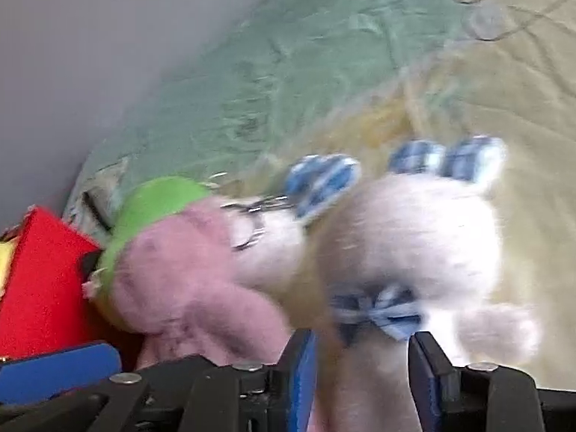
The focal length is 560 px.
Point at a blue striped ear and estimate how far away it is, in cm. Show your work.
Position in the image: (476, 160)
Edge pixels: (451, 148), (501, 170)
Apparent size = √((501 − 451)² + (170 − 148)²) = 55 px
Real size ≈ 2.8 cm
Depth = focal length × real size ÷ apparent size = 560 × 2.8 ÷ 55 = 28.5 cm
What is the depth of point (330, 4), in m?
0.506
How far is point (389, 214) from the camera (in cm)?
21.2
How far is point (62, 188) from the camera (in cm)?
79.8
